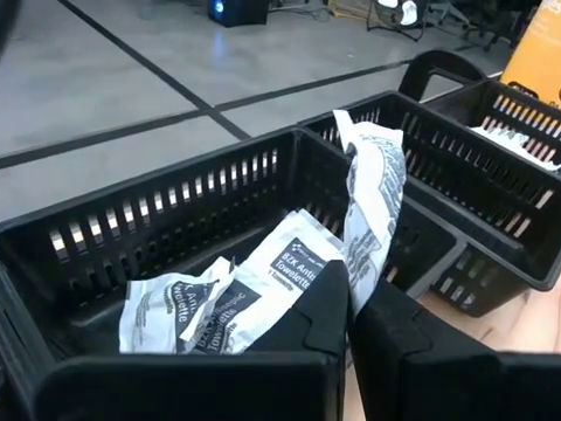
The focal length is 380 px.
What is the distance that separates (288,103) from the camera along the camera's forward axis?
7.527ft

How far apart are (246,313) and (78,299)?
2.96 inches

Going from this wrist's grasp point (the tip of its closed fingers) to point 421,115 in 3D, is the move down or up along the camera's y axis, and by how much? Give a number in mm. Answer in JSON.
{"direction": "up", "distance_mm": 91}

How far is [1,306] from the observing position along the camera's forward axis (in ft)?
0.381

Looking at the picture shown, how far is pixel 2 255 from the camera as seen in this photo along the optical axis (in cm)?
13.4

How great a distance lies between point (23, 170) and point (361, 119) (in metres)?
1.611

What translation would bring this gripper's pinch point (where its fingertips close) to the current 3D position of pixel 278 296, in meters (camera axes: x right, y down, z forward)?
(-0.020, 0.016, 0.051)

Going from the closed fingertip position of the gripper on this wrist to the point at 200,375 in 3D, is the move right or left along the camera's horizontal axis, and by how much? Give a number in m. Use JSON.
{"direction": "left", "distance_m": 0.027}

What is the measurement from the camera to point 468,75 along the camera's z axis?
0.421 m

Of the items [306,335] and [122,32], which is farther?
[122,32]

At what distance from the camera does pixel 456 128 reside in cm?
25.9

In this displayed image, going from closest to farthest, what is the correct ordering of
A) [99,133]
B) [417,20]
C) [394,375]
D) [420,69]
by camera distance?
[394,375], [420,69], [99,133], [417,20]

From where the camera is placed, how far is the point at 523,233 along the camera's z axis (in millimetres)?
243

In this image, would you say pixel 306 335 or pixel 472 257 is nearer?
pixel 306 335

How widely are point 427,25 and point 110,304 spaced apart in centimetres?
494.7

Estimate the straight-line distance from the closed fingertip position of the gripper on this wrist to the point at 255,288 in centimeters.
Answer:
6.2

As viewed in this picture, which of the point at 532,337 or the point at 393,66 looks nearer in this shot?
the point at 532,337

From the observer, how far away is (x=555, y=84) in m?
0.372

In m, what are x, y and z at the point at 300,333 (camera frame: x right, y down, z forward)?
(0.004, 0.021, 0.064)

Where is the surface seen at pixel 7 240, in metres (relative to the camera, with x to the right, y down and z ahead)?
(-0.094, 0.010, 0.138)

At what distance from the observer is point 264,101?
7.398ft

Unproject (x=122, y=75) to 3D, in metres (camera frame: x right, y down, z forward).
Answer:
(-0.891, -0.765, 2.219)

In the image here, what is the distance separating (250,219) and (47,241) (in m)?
0.102

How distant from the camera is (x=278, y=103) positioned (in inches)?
89.52

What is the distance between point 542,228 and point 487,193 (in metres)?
0.042

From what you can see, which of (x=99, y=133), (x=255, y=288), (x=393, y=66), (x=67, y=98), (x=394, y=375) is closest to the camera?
(x=394, y=375)

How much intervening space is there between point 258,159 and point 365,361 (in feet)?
0.470
